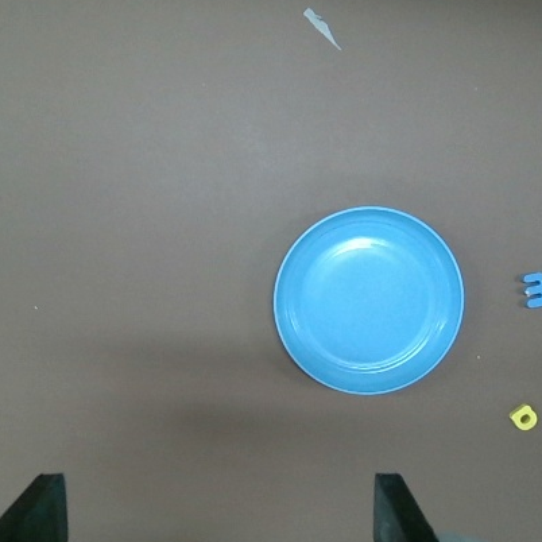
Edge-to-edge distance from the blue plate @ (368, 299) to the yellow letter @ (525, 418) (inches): 4.2
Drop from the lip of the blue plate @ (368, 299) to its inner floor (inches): 0.7
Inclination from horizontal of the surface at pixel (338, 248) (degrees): 7
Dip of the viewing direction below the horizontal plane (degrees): 86
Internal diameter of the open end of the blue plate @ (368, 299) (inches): 7.3
